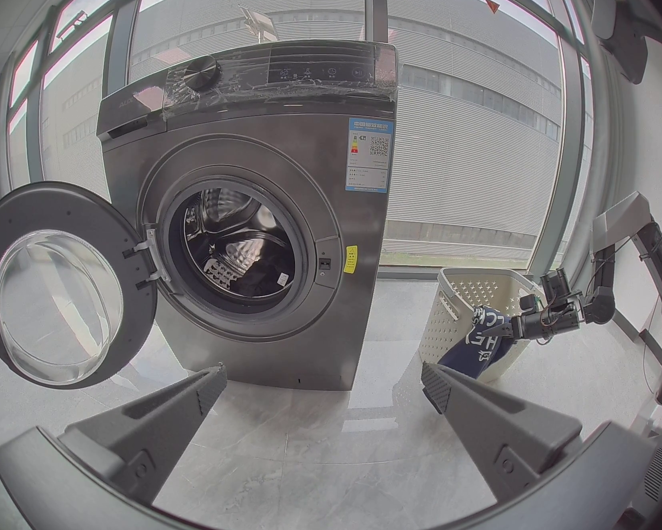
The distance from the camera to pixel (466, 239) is 121.3 cm.
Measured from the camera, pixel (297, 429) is 48.9 cm away.
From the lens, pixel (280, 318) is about 44.7 cm away.
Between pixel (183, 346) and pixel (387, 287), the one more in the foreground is pixel (183, 346).
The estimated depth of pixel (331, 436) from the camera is 47.8 cm.
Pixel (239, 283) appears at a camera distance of 51.3 cm.
